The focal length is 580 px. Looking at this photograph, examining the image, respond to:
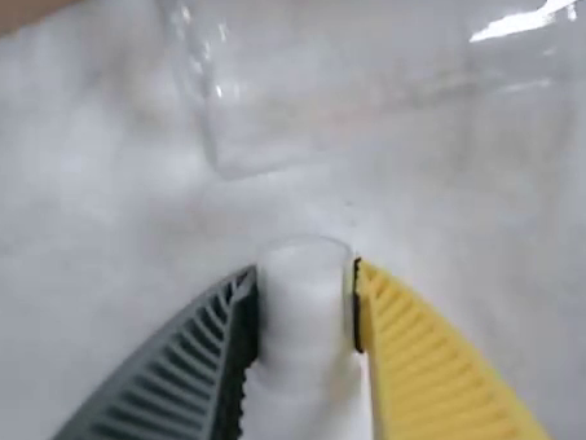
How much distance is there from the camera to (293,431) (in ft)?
0.42

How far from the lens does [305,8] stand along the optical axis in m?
0.14

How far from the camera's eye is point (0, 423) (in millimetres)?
154

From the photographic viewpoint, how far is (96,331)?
0.15 meters

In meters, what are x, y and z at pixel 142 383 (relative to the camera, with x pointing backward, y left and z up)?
(-0.099, 0.024, -0.027)

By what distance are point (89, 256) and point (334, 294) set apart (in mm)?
63

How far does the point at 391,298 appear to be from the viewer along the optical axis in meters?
0.12

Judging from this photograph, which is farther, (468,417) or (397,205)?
(397,205)

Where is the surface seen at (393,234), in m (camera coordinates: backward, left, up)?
(-0.148, -0.026, -0.004)

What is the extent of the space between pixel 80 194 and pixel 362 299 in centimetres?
7.3

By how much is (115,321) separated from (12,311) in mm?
24

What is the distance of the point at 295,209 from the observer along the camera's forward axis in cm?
14.5

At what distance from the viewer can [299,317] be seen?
123mm

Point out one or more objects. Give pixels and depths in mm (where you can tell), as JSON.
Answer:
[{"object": "clear bottle", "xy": [435, 25]}, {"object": "table", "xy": [32, 271], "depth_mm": 146}]

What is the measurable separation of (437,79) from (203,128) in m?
0.06

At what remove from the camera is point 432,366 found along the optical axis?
10.1cm

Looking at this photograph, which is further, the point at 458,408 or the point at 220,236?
the point at 220,236
